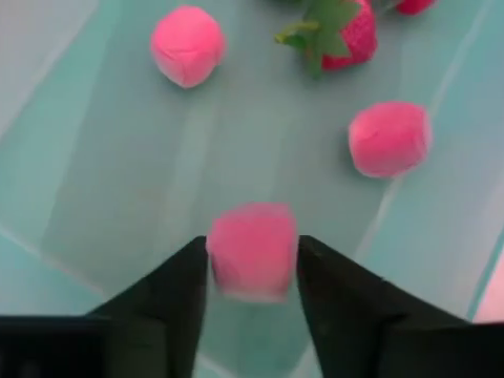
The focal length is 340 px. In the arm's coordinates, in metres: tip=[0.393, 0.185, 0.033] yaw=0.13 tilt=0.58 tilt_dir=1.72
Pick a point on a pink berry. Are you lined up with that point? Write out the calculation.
Pink berry: pixel (251, 250)
Going straight down, the gripper lands at: (254, 251)
Offset right in the image ≈ -0.001 m
Offset up in the image ≈ 0.000 m
Image right, in the arm's axes = (cos(yaw), sin(yaw)) = (cos(0.13), sin(0.13)) = (0.992, 0.130)
Image up, in the arm's axes = (-sin(yaw), cos(yaw)) = (-0.130, 0.992)
Move = offset right × image right + offset up × image up = -0.001 × (0.992, 0.130) + 0.000 × (-0.130, 0.992) = (-0.001, 0.000) m
Goal = tip + move = (0.393, 0.185) + (-0.001, 0.000) = (0.392, 0.185) m
Length of the move = √((-0.001)² + 0.000²) = 0.001 m
Lined up (within 0.02 m)? 0.001 < 0.02, so yes
